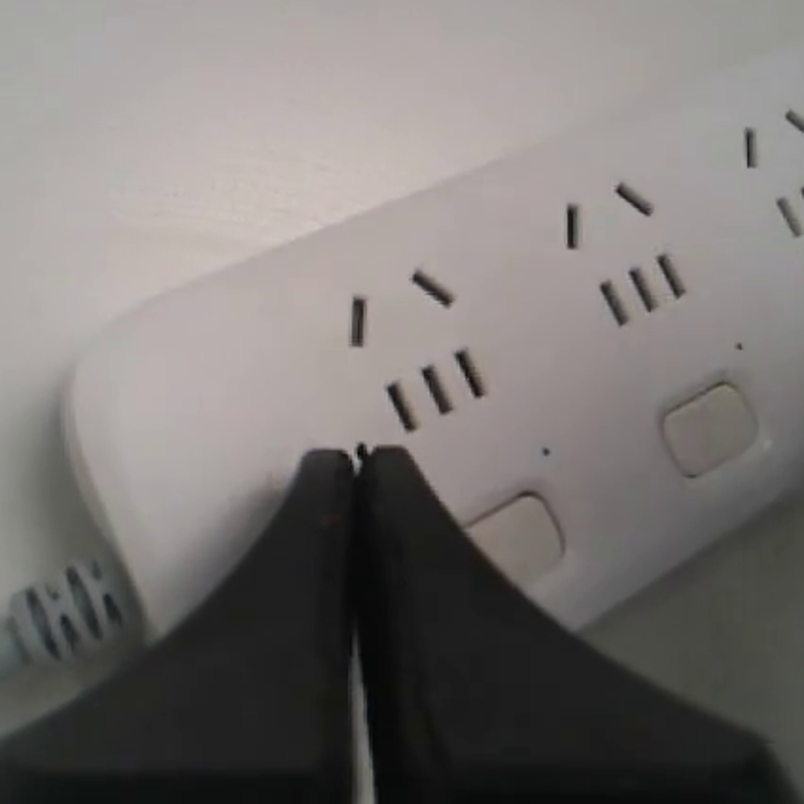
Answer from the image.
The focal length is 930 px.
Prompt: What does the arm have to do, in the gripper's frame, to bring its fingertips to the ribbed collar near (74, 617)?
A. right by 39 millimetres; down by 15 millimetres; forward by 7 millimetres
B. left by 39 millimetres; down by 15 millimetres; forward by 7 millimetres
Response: B

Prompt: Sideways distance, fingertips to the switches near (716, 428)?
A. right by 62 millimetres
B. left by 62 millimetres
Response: A

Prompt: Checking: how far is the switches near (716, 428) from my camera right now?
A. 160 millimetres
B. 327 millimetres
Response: A

